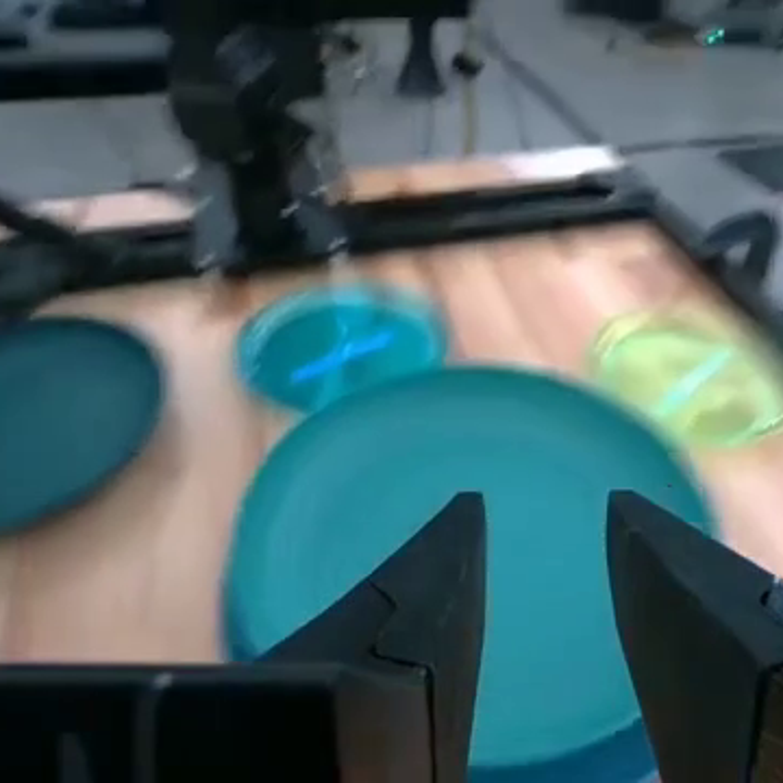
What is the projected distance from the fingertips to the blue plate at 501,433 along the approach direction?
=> 29.8 cm
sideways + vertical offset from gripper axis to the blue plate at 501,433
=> left 0.3 cm and down 11.7 cm
